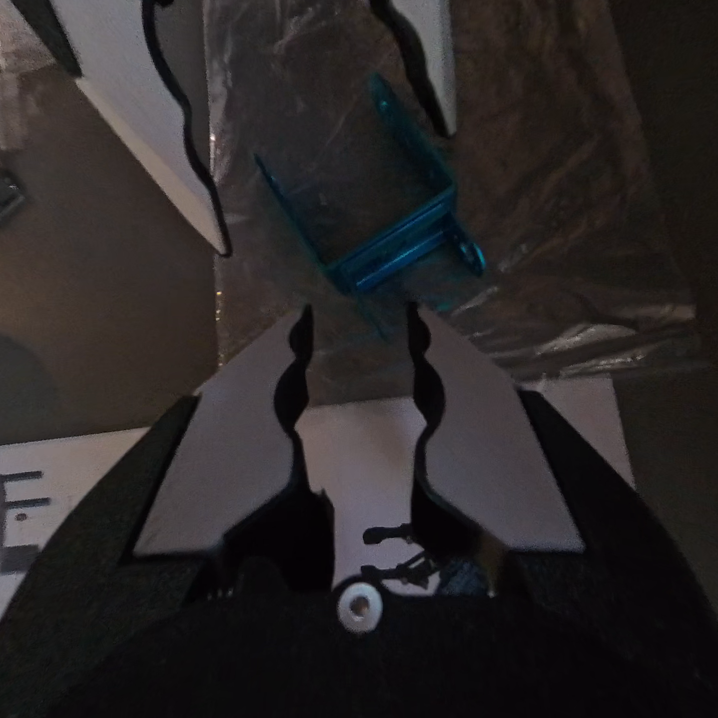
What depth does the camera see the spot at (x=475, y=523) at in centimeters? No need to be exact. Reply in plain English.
Estimated at 7 cm.
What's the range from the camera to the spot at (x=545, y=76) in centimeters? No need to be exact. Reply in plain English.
It's 16 cm away.
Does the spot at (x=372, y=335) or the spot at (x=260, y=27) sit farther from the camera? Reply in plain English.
The spot at (x=260, y=27) is further.
